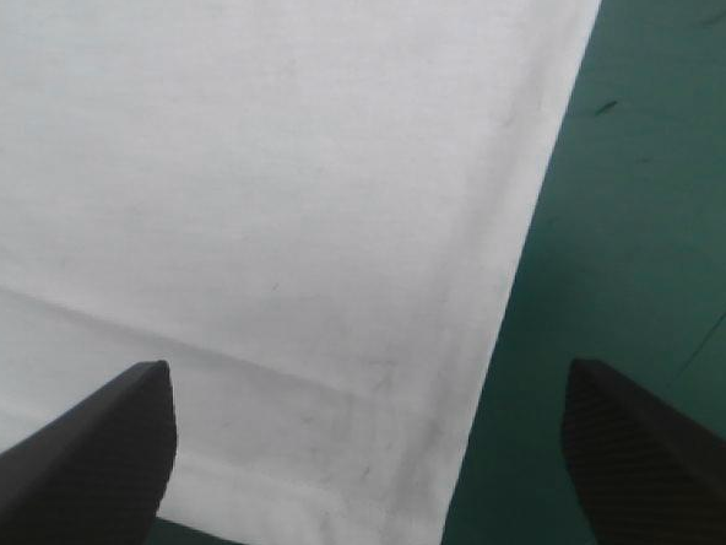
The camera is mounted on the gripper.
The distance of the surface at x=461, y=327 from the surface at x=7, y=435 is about 147 millimetres.
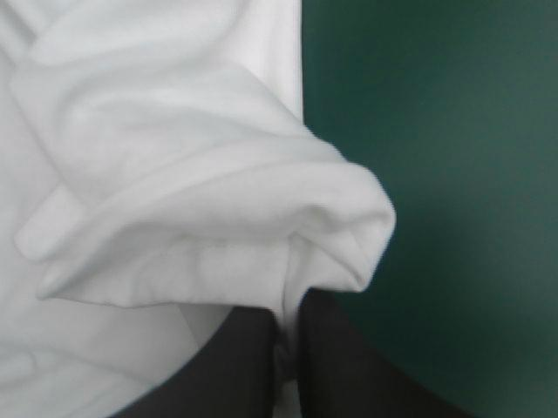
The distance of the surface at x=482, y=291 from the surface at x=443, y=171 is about 39 millimetres.
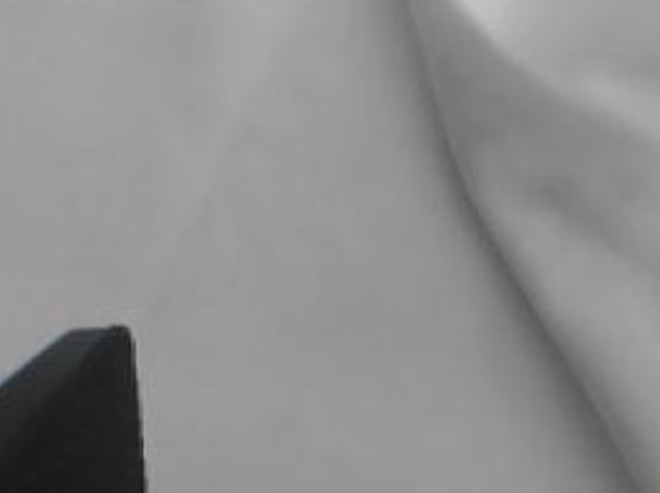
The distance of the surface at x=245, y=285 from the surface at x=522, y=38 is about 69 millimetres.
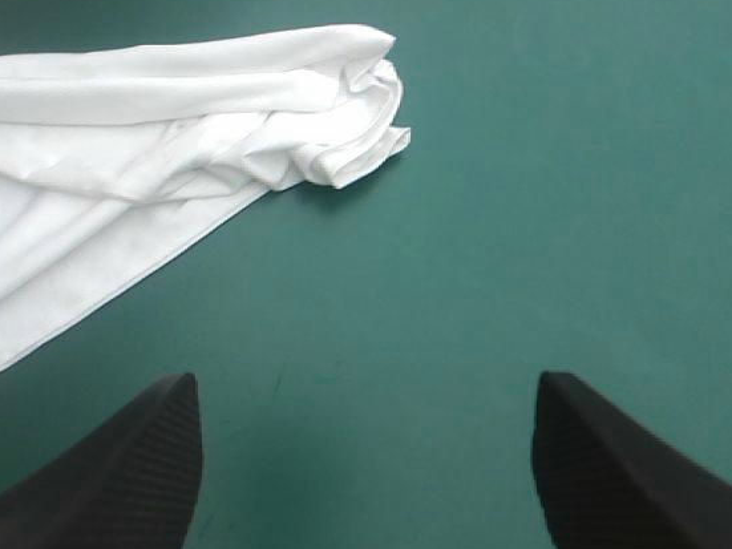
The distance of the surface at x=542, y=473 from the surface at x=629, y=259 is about 351 millimetres.
